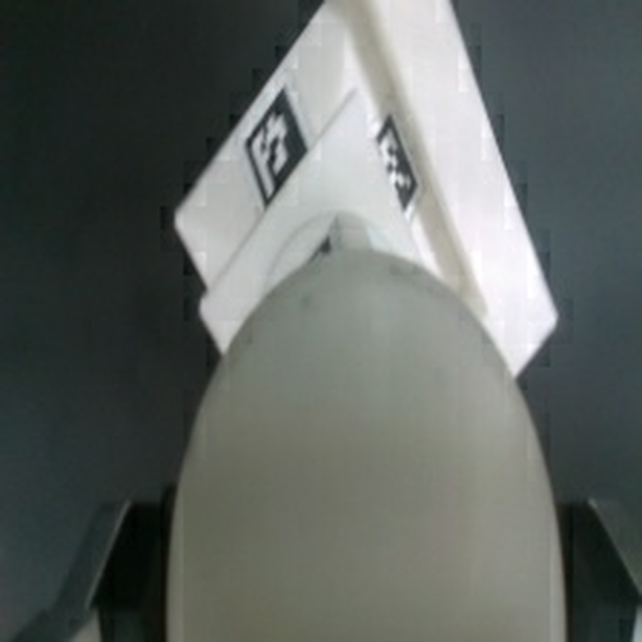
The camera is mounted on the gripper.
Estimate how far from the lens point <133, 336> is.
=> 19.7 centimetres, roughly.
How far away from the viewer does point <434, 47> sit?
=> It's 15.2 centimetres away.
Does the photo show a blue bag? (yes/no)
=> no
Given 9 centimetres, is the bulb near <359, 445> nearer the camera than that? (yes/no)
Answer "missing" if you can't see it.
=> yes
